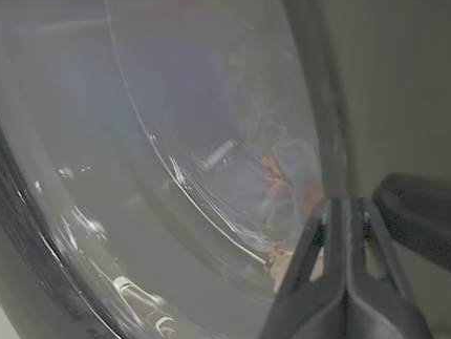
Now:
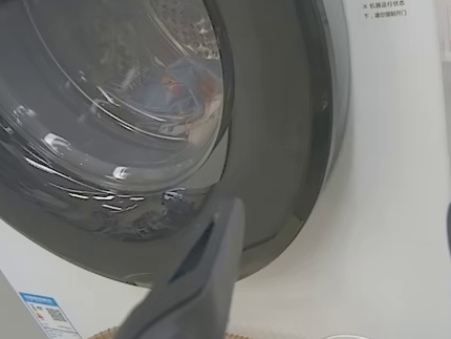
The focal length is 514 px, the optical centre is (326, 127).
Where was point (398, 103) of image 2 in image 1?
out of view
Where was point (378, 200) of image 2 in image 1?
out of view
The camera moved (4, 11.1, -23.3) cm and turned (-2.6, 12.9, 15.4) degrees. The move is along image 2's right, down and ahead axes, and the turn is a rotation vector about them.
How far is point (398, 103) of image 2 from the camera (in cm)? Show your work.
Same point in image 1: out of view, so can't triangulate
Estimated depth ≈ 35.0 cm
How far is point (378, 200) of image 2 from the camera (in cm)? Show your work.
Same point in image 1: out of view, so can't triangulate
Estimated depth ≈ 39.4 cm
